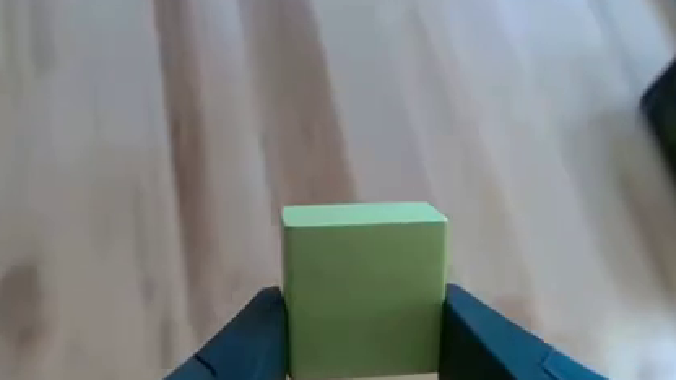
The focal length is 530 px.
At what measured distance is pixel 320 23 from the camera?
1.003ft

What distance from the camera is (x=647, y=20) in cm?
41.6

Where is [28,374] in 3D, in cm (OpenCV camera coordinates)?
(-11.5, 6.9, 18.6)

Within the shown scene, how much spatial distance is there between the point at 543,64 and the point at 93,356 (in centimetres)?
31.4

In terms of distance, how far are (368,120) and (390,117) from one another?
0.014 metres

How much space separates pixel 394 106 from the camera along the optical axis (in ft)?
0.980

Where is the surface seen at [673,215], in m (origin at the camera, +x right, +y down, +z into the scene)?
(0.208, 0.016, 0.339)

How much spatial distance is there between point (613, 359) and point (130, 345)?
0.789ft

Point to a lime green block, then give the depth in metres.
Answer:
[364, 288], 0.096 metres

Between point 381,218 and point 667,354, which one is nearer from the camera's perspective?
point 381,218

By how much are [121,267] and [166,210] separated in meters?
0.032

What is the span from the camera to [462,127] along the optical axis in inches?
12.20

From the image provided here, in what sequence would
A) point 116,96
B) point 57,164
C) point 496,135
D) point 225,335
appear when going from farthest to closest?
point 496,135, point 116,96, point 57,164, point 225,335

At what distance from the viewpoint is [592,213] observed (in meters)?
0.316

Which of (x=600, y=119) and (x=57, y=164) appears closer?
(x=57, y=164)

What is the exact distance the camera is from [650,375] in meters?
0.283

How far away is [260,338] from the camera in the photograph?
0.266ft

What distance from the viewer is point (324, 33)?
303 millimetres
